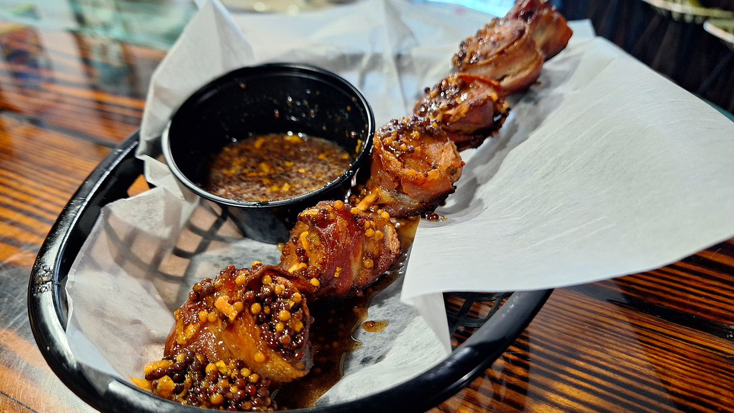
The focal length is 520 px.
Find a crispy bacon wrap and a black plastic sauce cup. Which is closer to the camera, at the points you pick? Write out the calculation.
Crispy bacon wrap: at (236, 339), depth ~ 11.4 cm
Black plastic sauce cup: at (264, 116), depth ~ 19.6 cm
Compare the depths: 11.4 < 19.6
Answer: crispy bacon wrap
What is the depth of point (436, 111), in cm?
15.7
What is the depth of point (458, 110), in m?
0.155
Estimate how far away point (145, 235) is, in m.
0.151
